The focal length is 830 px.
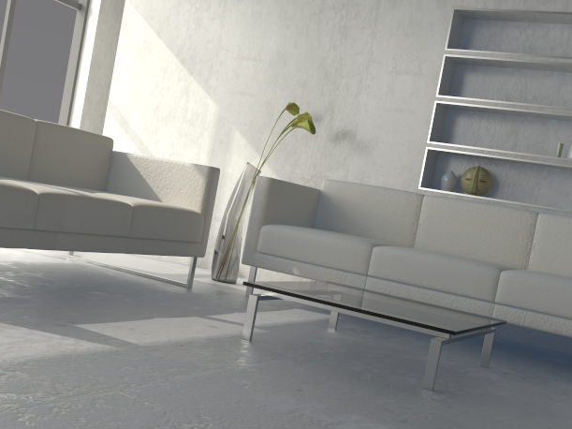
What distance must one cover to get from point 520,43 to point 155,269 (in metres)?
2.32

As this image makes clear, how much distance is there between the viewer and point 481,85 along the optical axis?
4671 mm

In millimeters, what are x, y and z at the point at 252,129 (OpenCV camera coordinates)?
(-205, -511, 5029)

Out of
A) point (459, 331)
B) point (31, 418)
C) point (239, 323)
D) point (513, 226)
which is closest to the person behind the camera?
point (31, 418)

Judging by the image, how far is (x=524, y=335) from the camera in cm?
426

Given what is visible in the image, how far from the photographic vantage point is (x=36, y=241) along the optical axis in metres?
2.94

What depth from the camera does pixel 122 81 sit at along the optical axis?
5.48m

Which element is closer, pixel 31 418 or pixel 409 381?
pixel 31 418

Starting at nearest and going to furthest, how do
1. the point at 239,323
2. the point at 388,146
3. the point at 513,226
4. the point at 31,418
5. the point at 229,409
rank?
the point at 31,418, the point at 229,409, the point at 239,323, the point at 513,226, the point at 388,146

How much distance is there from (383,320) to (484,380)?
1.57 feet

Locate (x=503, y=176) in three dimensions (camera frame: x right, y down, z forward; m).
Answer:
(1.17, -0.20, 4.58)

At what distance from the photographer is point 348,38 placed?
4798 mm

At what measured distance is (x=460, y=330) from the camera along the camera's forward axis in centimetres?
254

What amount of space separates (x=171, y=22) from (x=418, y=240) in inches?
87.5

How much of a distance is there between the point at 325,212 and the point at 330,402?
2.49 m

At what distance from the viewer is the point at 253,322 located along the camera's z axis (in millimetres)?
2773

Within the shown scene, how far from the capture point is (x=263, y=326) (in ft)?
10.4

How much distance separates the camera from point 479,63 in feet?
15.1

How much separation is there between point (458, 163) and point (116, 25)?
3.38 metres

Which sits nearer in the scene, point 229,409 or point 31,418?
point 31,418

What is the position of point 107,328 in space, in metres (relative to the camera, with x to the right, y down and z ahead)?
(-0.55, 0.35, 2.51)

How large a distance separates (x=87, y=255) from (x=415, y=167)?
1.88 m

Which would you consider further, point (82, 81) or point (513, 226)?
point (82, 81)
